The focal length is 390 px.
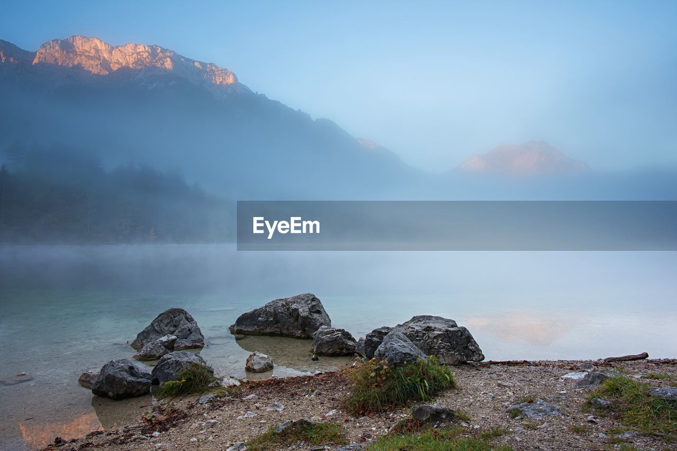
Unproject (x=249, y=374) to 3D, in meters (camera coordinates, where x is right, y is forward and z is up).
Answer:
(-2.34, 10.13, -3.90)

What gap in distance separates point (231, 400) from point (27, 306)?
19.7m

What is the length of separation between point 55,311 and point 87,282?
607 inches

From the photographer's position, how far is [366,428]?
6.00 meters

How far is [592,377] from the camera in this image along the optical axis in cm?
697

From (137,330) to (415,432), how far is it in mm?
13154

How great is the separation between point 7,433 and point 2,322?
42.3ft

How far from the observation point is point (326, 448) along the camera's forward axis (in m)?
5.27

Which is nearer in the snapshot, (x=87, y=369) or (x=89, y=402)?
(x=89, y=402)

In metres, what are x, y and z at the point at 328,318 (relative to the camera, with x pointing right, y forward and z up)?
(-0.39, 15.34, -3.70)

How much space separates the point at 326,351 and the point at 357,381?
15.6 ft

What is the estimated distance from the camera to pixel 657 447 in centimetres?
439

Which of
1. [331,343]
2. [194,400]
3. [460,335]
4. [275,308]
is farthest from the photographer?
[275,308]

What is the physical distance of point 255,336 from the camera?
14.5m

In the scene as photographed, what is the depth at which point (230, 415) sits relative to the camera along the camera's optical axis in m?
6.91

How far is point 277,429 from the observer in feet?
19.0

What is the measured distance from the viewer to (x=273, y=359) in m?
11.6

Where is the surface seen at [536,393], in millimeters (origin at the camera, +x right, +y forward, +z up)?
(3448, 6750, -2940)

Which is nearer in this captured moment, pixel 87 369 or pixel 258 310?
pixel 87 369

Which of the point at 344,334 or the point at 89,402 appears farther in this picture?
the point at 344,334

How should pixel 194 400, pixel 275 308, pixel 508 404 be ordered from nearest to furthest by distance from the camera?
1. pixel 508 404
2. pixel 194 400
3. pixel 275 308

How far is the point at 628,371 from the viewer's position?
7793mm

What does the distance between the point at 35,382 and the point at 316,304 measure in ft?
28.6
